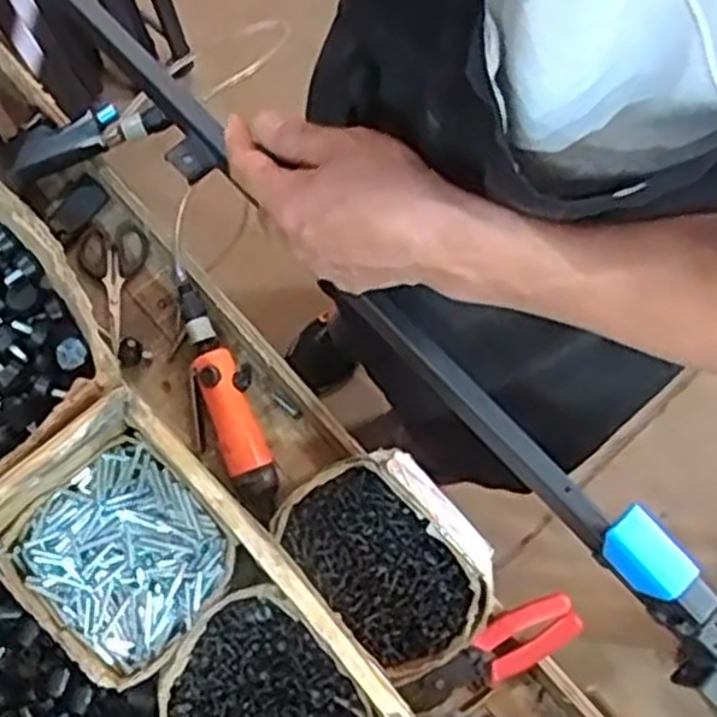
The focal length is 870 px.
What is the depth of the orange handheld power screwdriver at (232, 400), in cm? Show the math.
Edges: (189, 278), (259, 519)
Real span parallel to the image plane ≈ 23.2 cm
Span in the image = √((259 - 189)² + (519 - 278)²) = 251 px
Distance from the camera = focal length · real span / span in the image = 870 · 23.2 / 251 = 80.4 cm
